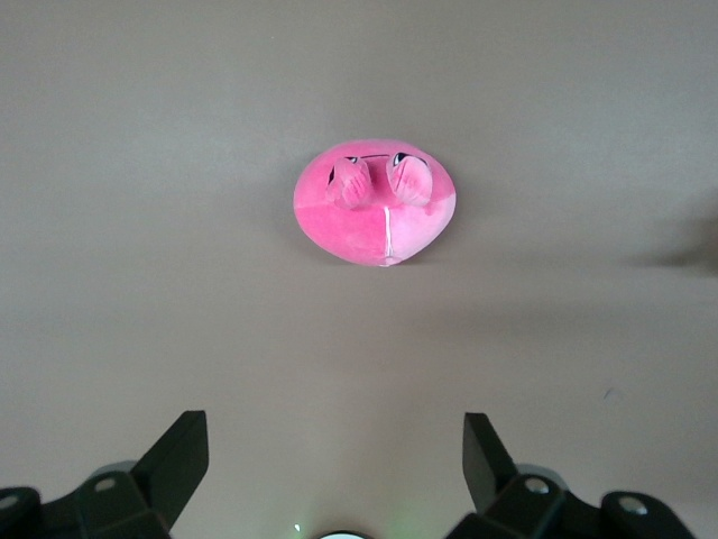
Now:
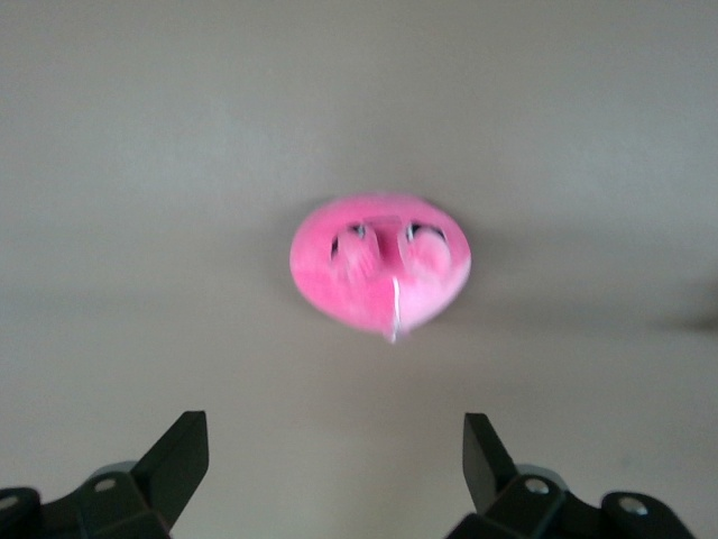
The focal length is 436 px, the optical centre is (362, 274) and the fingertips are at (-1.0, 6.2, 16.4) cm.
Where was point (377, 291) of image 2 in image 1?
[370, 218]
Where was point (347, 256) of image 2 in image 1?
[341, 179]
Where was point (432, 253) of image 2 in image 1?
[415, 172]
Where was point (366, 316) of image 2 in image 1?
[361, 243]
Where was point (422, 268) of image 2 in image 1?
[407, 190]
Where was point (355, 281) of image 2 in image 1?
[349, 202]
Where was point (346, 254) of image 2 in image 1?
[340, 177]
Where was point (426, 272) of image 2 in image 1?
[411, 193]
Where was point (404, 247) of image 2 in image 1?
[392, 173]
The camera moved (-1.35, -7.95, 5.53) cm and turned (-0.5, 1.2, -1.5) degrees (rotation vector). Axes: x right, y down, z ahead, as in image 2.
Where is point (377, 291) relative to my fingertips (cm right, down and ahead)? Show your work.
Same point in image 1: (370, 218)
Lens distortion: small
Corrected for the turn = (370, 218) rotated by (0.5, -1.2, 1.5) degrees = (362, 214)
Shift in y = 214 − 291 = -77 px
Pixels from centre = 214 − 274 = -60 px
Depth = (focal length × move down − pixels from centre × move ahead) ÷ shift = (436 × (-7.95) − (-60) × 5.53) ÷ (-77) = (-3466.2 − (-331.8)) ÷ (-77) = -3134.4 ÷ (-77) = 40.7 cm
Right of the camera = (x − centre x) × depth ÷ focal length = (377 − 362) × 40.7 ÷ 436 = 1.4 cm
Down from the camera = (y − centre y) × depth ÷ focal length = (291 − 274) × 40.7 ÷ 436 = 1.6 cm
Offset = (right, down, depth) − fingertips = (1.4, 1.6, 40.7) − (-1.0, 6.2, 16.4) = (2.4, -4.6, 24.3) cm
Is that point where the fingertips would close? no
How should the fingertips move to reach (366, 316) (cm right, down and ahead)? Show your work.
Same point in image 1: (361, 243)
Lens distortion: small
Corrected for the turn = (361, 243) rotated by (0.5, -1.2, 1.5) degrees = (353, 239)
Shift in y = 239 − 316 = -77 px
Pixels from centre = 239 − 274 = -35 px
Depth = (focal length × move down − pixels from centre × move ahead) ÷ shift = (436 × (-7.95) − (-35) × 5.53) ÷ (-77) = (-3466.2 − (-193.55)) ÷ (-77) = -3272.65 ÷ (-77) = 42.5 cm
Right of the camera = (x − centre x) × depth ÷ focal length = (366 − 362) × 42.5 ÷ 436 = 0.4 cm
Down from the camera = (y − centre y) × depth ÷ focal length = (316 − 274) × 42.5 ÷ 436 = 4.1 cm
Offset = (right, down, depth) − fingertips = (0.4, 4.1, 42.5) − (-1.0, 6.2, 16.4) = (1.4, -2.1, 26.1) cm
Is that point where the fingertips would close? no
